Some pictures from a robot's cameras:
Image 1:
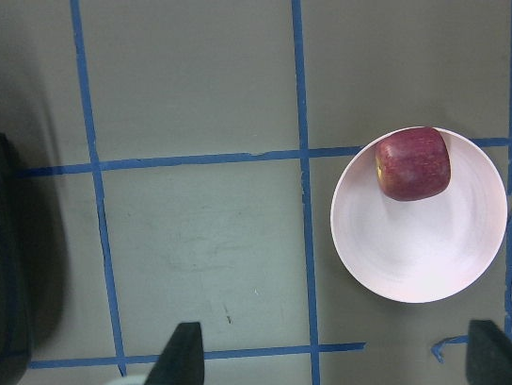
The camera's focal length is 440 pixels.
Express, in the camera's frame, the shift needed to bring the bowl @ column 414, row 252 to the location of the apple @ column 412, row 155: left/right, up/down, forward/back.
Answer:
Left 0.025 meters, then up 0.099 meters, then back 0.090 meters.
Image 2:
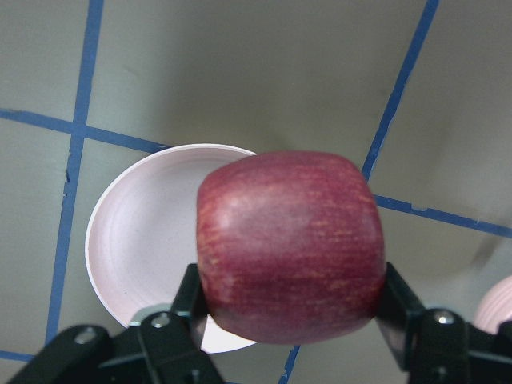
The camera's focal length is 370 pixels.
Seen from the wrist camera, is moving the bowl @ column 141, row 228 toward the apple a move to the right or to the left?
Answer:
Right.
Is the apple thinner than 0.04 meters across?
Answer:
No.
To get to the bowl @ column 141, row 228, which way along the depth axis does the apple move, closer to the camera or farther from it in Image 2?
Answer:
Farther.
